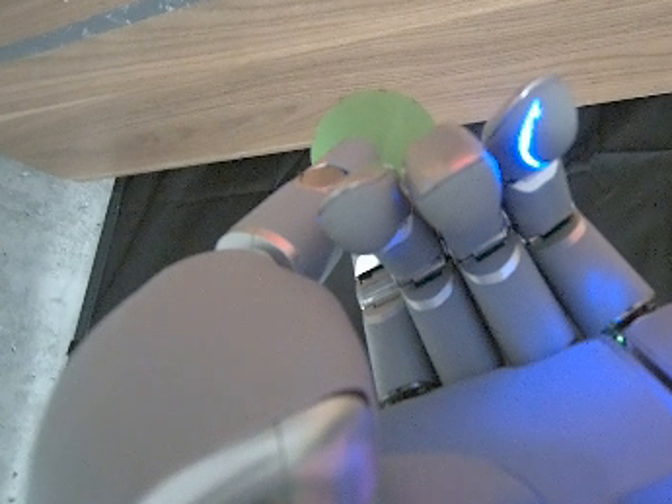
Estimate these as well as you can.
depth reading for the spot at (168, 213) (centimeters):
75
more distant: the spot at (24, 12) or the spot at (556, 423):
spot at (24, 12)
estimated depth of the spot at (639, 423) (centimeters):
6
the spot at (287, 34) camera distance (centimeters):
44
the spot at (112, 263) depth value (centimeters):
80
sensor-to-spot at (550, 333) distance (centimeters):
9
